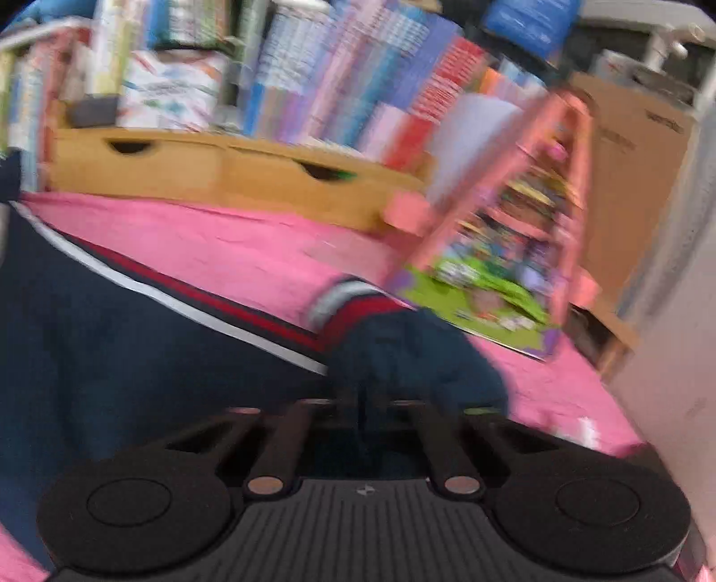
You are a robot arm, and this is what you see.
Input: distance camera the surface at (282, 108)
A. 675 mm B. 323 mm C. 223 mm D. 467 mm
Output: B
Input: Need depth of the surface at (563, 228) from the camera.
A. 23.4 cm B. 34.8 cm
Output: A
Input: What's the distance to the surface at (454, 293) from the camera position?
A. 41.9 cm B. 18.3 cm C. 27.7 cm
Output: C
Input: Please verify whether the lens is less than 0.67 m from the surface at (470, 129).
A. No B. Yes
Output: B
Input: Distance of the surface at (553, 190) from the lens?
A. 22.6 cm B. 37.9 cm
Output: A
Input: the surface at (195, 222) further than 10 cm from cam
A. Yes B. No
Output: A
